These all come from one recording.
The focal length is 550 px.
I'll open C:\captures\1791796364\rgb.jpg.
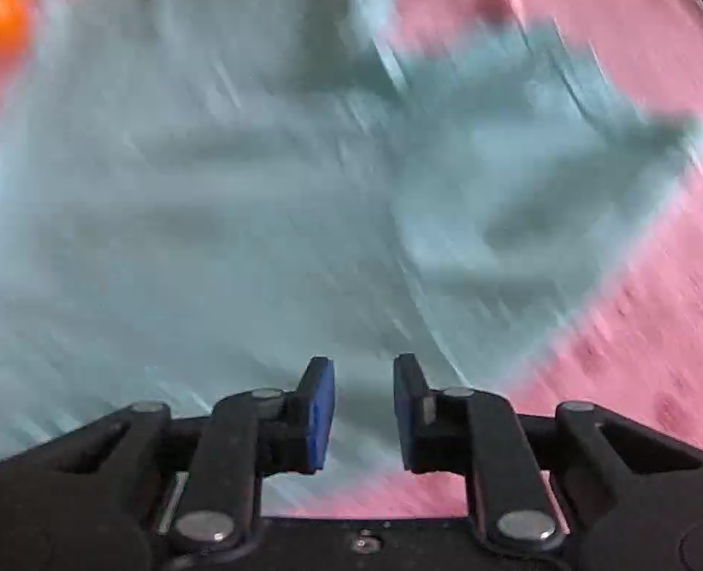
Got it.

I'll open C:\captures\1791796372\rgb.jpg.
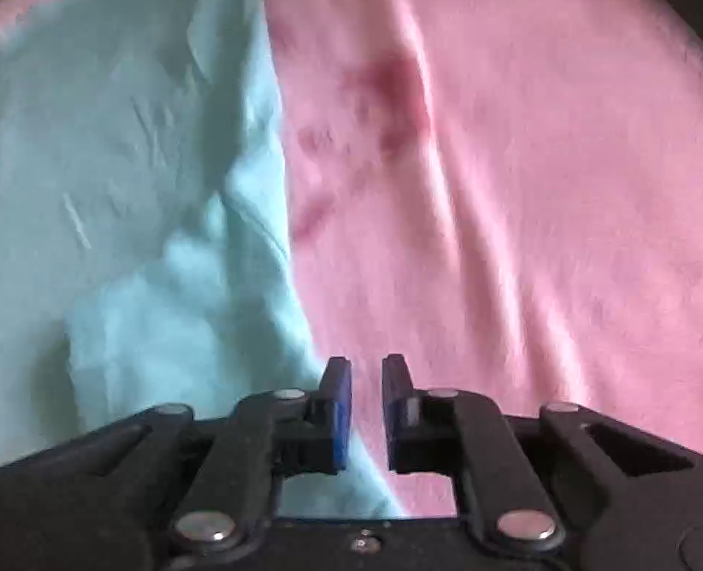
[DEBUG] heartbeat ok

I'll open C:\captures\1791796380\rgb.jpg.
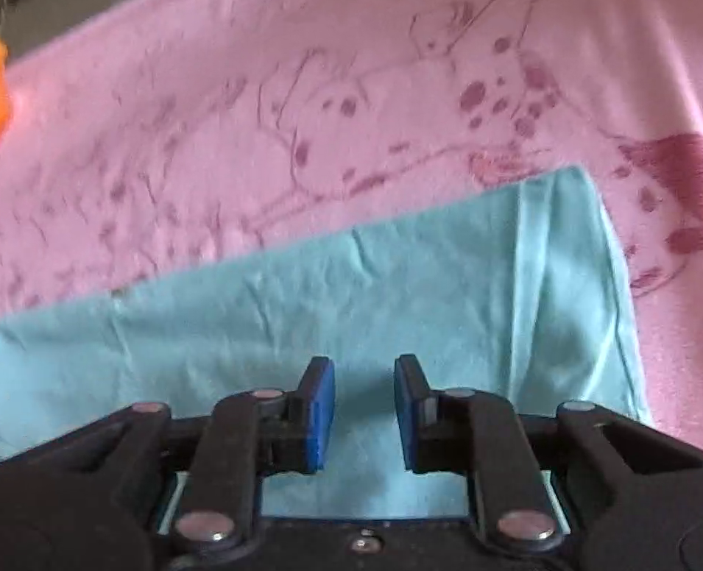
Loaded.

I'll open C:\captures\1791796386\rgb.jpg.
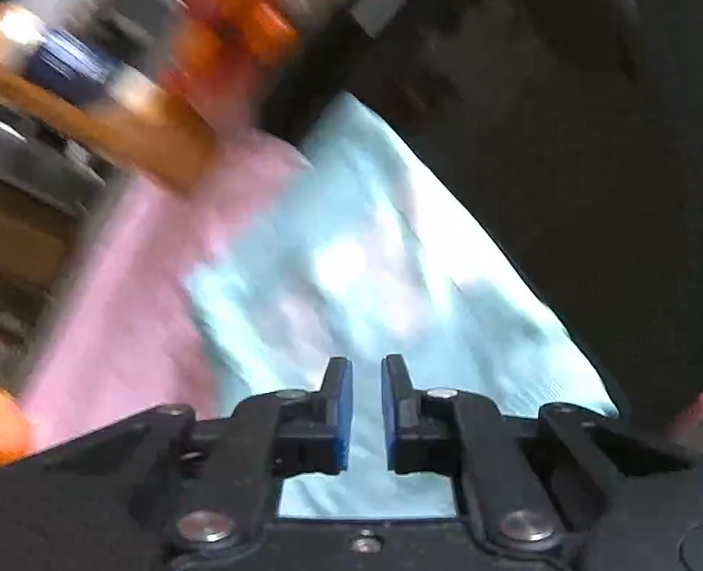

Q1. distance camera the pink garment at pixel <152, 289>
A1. From the viewpoint of this photo, the pink garment at pixel <152, 289> is 50.8 centimeters away.

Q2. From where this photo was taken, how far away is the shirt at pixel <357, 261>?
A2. The shirt at pixel <357, 261> is at a depth of 29.0 centimeters.

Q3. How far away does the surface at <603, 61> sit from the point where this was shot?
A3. The distance between the lens and the surface at <603, 61> is 22.6 centimeters.

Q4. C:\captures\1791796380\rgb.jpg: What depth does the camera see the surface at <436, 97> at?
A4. The surface at <436, 97> is at a depth of 23.4 centimeters.

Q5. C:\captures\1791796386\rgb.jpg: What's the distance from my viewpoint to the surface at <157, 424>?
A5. From where the picture was taken, the surface at <157, 424> is about 8.5 centimeters away.

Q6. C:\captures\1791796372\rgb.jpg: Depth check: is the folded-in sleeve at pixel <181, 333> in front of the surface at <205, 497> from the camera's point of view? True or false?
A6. false

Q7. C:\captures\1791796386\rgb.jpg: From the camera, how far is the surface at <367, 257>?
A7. Looking through the camera, the surface at <367, 257> is about 28.6 centimeters away.

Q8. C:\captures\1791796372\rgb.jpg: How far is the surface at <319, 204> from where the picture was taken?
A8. The distance between the lens and the surface at <319, 204> is 21.8 centimeters.

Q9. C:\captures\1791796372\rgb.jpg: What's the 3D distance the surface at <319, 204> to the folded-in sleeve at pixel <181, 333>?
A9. The surface at <319, 204> and the folded-in sleeve at pixel <181, 333> sit about 7.6 centimeters from each other.

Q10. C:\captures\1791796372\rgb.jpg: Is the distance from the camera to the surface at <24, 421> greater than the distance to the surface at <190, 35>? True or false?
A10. false

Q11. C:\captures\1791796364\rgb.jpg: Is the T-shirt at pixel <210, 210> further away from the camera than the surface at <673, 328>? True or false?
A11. true

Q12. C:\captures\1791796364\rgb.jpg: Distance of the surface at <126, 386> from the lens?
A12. Seen from the camera, the surface at <126, 386> lies at a depth of 24.5 centimeters.

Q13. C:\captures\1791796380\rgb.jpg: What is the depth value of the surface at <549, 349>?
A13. Relative to the camera, the surface at <549, 349> sits at a depth of 15.8 centimeters.

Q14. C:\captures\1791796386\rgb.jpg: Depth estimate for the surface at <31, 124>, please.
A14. The surface at <31, 124> is at a depth of 199.8 centimeters.

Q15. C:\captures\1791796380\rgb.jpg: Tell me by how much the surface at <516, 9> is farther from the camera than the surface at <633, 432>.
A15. The surface at <516, 9> sits deeper in the scene than the surface at <633, 432>, by 16.1 centimeters.

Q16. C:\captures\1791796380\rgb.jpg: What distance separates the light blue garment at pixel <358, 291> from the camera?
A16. The light blue garment at pixel <358, 291> sits 19.0 centimeters from the camera.

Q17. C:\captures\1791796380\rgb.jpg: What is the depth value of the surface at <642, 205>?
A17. The depth at the surface at <642, 205> is 17.7 centimeters.

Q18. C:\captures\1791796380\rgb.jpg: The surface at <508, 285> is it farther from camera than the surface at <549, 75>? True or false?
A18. false

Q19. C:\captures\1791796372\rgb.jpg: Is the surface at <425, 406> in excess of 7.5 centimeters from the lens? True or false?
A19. true

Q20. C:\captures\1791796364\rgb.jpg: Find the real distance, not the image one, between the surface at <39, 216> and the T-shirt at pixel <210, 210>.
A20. Measured point to point, the surface at <39, 216> and the T-shirt at pixel <210, 210> are 14.4 centimeters apart.

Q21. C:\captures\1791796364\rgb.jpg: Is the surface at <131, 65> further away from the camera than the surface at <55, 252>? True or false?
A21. true

